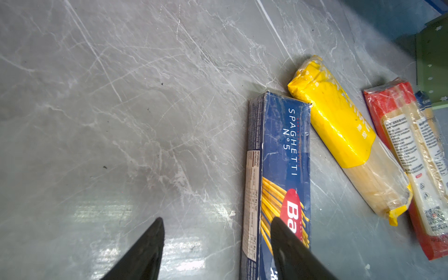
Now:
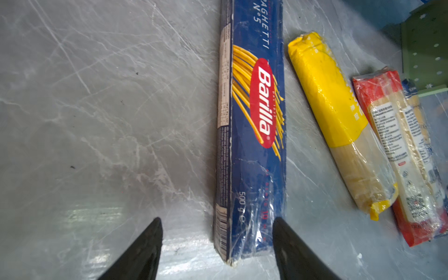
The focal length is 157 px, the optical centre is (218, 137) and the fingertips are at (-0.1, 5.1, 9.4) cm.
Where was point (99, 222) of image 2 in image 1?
[126, 218]
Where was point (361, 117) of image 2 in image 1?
[369, 133]
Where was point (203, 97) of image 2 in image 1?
[220, 106]
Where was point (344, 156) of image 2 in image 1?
[358, 175]
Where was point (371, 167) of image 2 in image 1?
[385, 181]
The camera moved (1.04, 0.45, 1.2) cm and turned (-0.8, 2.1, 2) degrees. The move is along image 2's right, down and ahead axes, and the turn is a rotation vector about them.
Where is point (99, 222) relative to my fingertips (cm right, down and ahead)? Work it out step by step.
In image 1: (126, 218)
Lens distortion: small
Corrected for the turn = (126, 218) rotated by (0.8, -2.1, -2) degrees = (122, 220)
Disparity in x = 122 - 99 = 23 px
Pixels from centre = 122 - 218 = -96 px
Depth = (focal length * move right - pixels from centre * move ahead) / disparity = (157 * 1.04 - (-96) * 1.2) / 23 = (163.28 - (-115.2)) / 23 = 278.48 / 23 = 12.1 cm
Right of the camera: about -9.2 cm
Down from the camera: about 6.2 cm
From the fingertips = (right, down, depth) - fingertips = (-9.2, 6.2, 12.1) - (-0.1, 5.1, 9.4) = (-9.1, 1.1, 2.7) cm
Is that point where the fingertips would close? no
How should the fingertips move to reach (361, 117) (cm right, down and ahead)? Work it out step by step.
In image 1: (369, 133)
Lens distortion: small
Corrected for the turn = (369, 133) rotated by (0.8, -2.1, -2) degrees = (358, 126)
Disparity in y = 126 - 117 = 9 px, too small to triangulate
Depth: about 22.5 cm
Right of the camera: about 20.6 cm
Down from the camera: about -2.7 cm
From the fingertips = (right, down, depth) - fingertips = (20.6, -2.7, 22.5) - (-0.1, 5.1, 9.4) = (20.7, -7.8, 13.1) cm
Is that point where the fingertips would close? no
